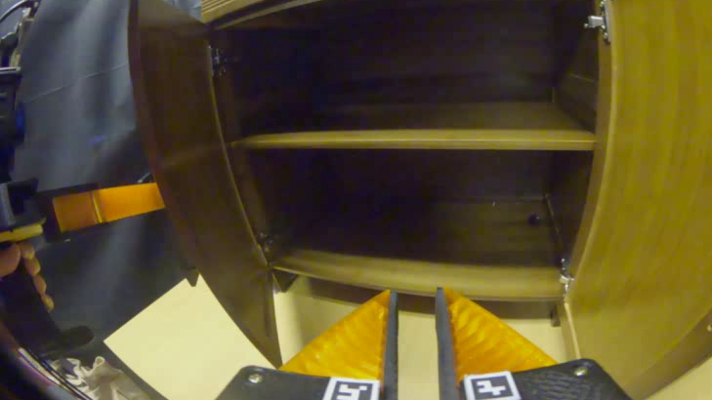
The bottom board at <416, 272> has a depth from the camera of 50.8 cm.
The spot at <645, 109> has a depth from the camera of 15.0 cm.
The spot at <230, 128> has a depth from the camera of 43.2 cm.
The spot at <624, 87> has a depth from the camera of 17.4 cm.
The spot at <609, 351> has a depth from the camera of 18.9 cm.
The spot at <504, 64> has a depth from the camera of 45.0 cm.
